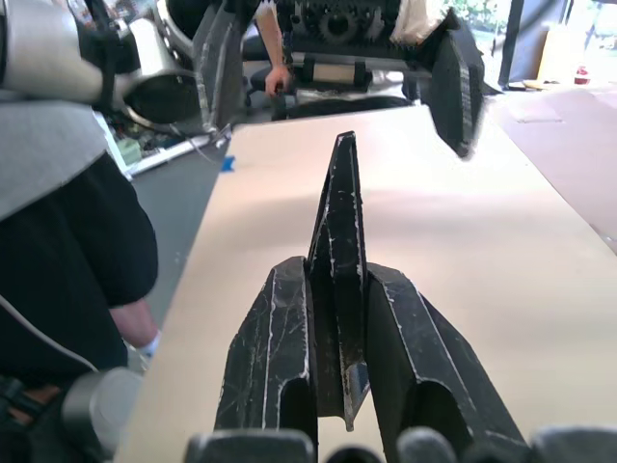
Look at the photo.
The estimated depth of point (174, 59) from the camera is 27 cm.
From where the picture was taken, point (152, 111) is about 30 cm away.
The estimated distance from point (174, 59) to point (86, 438) is 37 cm.
Measured in 3D, the distance from point (152, 111) to point (233, 152) is 29 cm.
